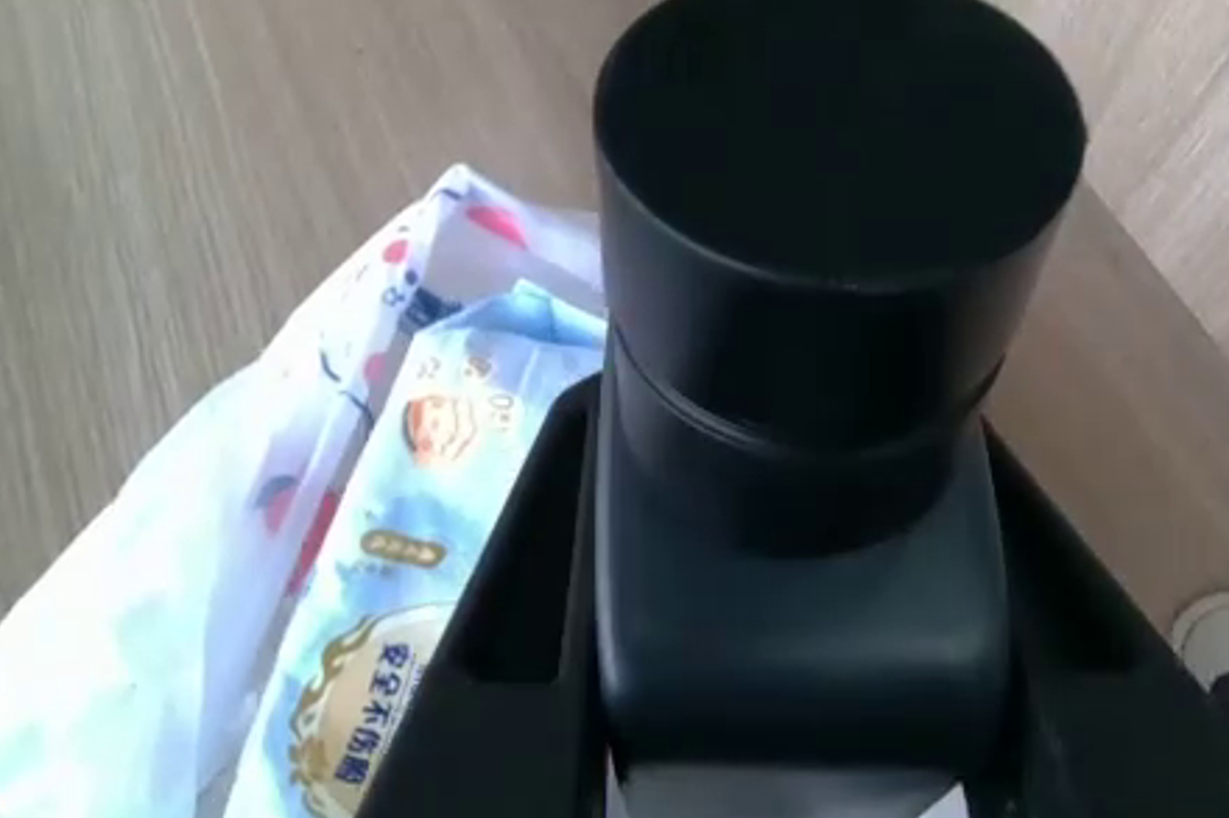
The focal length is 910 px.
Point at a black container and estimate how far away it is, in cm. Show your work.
Pixel: (839, 127)
Opposite edges: (600, 154), (1012, 327)
Span in pixels = √((1012 − 600)² + (327 − 154)²) = 447 px
Real span ≈ 3.1 cm
Depth = focal length × real span ÷ span in pixels = 910 × 3.1 ÷ 447 = 6.3 cm
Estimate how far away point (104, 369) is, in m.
0.35
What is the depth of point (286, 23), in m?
0.43
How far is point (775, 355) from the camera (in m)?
0.06
